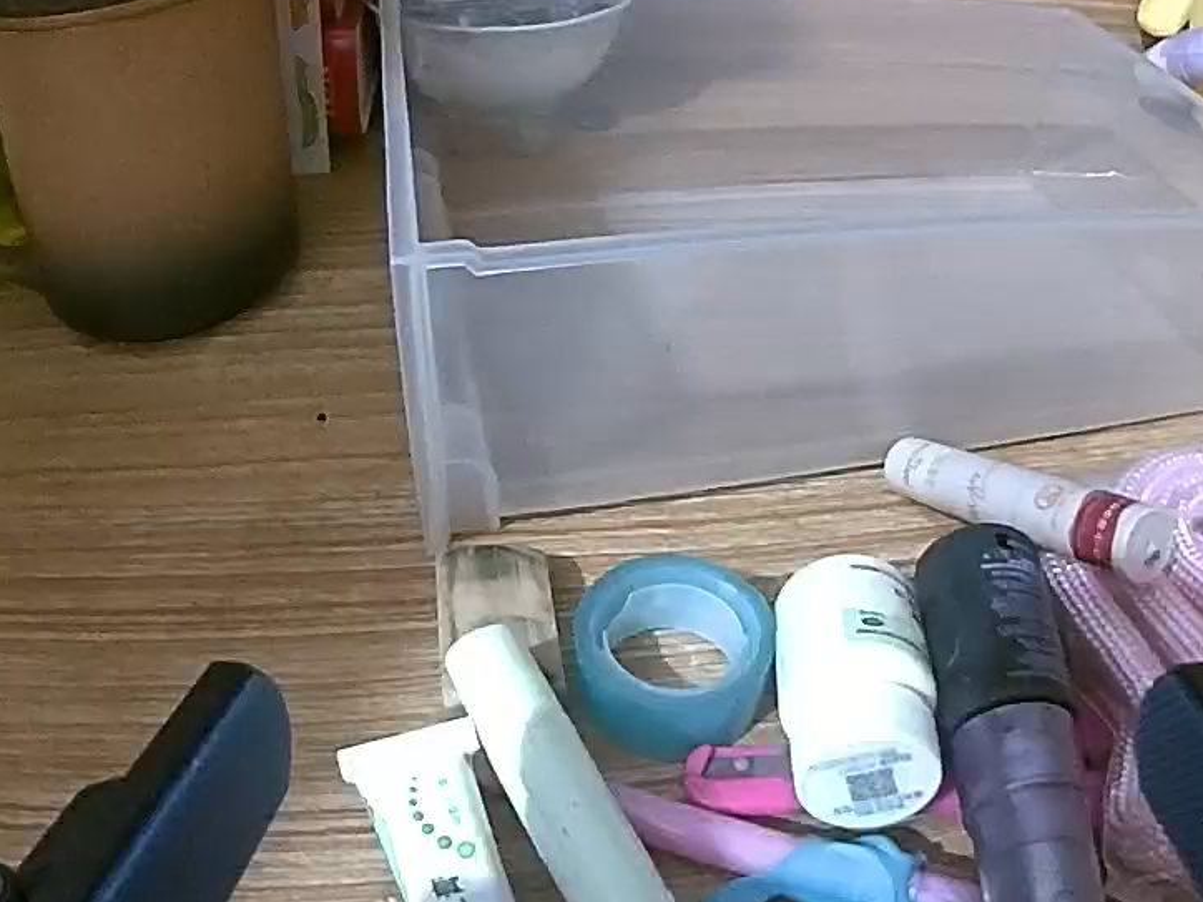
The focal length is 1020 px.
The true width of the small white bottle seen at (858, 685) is 1.1 inches.
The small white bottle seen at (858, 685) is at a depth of 6.6 inches.
